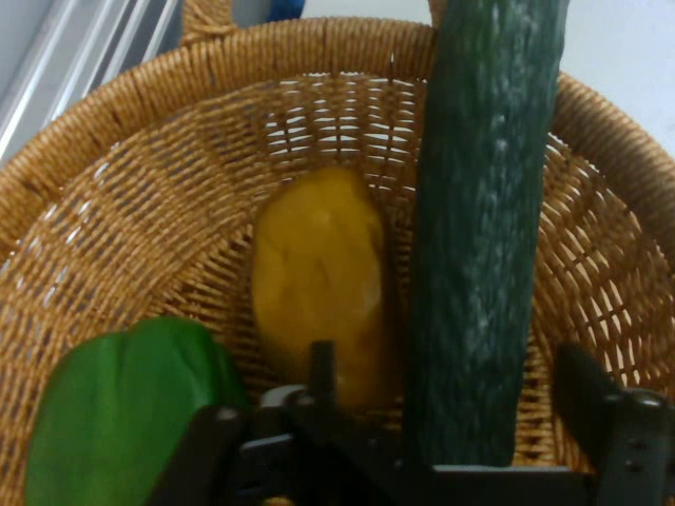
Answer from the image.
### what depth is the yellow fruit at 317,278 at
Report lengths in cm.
21.9 centimeters

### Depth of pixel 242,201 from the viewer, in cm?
28.3 centimeters

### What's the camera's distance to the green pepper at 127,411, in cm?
19.6 centimeters

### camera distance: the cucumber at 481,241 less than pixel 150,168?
yes

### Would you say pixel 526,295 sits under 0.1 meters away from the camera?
no

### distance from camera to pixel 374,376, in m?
0.214 meters

